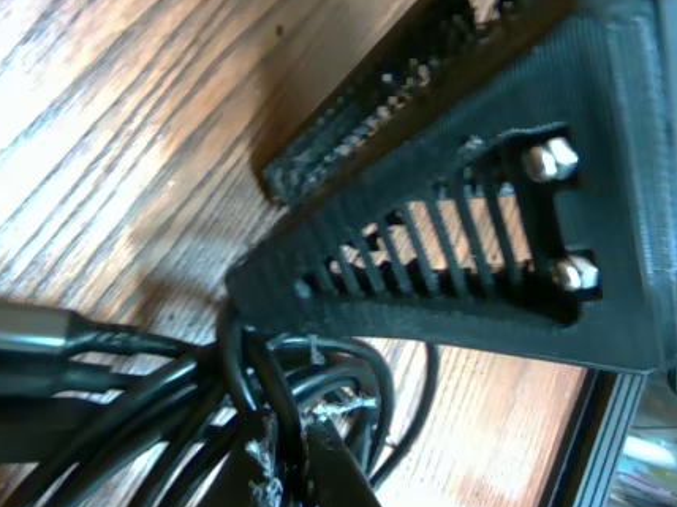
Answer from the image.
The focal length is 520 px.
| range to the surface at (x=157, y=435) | 0.110 m |
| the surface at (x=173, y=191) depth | 0.141 m |
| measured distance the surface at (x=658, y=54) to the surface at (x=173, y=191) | 0.113 m |
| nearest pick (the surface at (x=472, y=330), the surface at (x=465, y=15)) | The surface at (x=472, y=330) |
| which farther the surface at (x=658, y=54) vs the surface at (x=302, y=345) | The surface at (x=302, y=345) |
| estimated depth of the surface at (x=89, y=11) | 0.120 m |
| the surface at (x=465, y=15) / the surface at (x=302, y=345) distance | 0.098 m |
